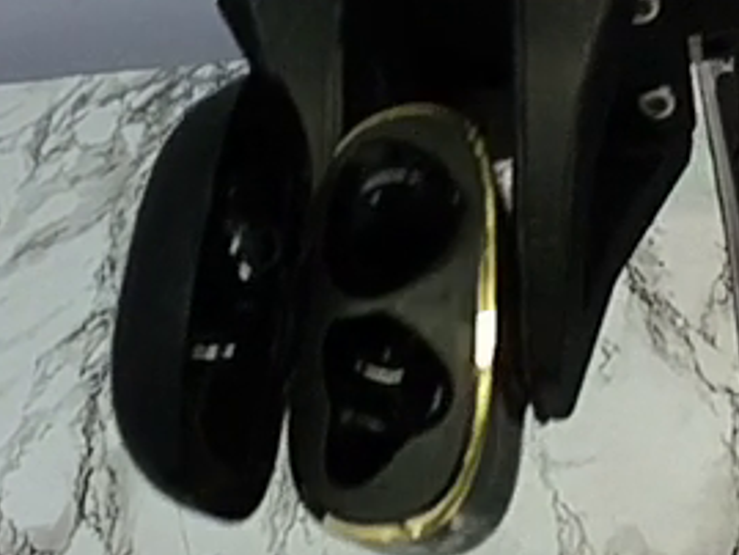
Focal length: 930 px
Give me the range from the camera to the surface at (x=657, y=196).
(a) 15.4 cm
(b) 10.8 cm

(a) 15.4 cm

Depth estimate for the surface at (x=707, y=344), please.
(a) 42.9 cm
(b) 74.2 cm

(a) 42.9 cm

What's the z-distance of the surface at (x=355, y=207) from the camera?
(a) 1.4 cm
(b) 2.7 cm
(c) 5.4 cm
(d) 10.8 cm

(d) 10.8 cm

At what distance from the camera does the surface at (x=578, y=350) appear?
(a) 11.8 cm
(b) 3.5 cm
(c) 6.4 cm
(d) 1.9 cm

(a) 11.8 cm

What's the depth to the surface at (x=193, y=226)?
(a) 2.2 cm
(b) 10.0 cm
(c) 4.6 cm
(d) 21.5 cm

(b) 10.0 cm

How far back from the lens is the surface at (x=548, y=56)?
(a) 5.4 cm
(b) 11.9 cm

(b) 11.9 cm

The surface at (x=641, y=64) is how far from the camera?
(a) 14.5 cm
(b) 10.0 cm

(a) 14.5 cm

